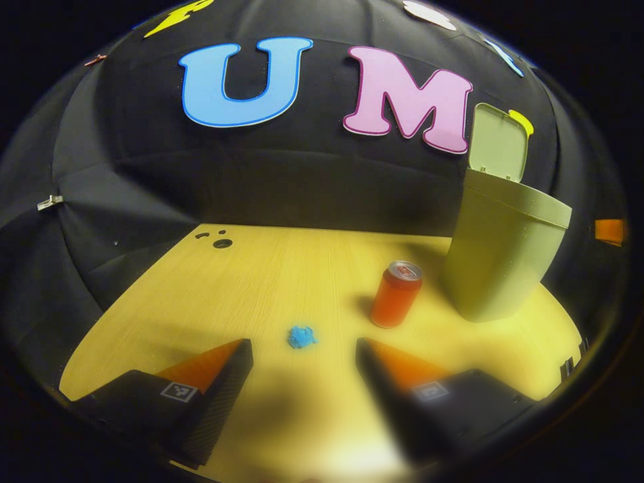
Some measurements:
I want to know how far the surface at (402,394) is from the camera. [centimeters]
~7.1 centimetres
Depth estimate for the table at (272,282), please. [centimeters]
~41.1 centimetres
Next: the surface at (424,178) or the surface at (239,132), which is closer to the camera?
the surface at (239,132)
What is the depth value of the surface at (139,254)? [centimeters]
~52.5 centimetres
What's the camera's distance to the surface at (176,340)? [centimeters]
~23.3 centimetres
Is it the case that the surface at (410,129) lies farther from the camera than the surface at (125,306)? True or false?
true
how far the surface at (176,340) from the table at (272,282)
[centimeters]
~22.4 centimetres
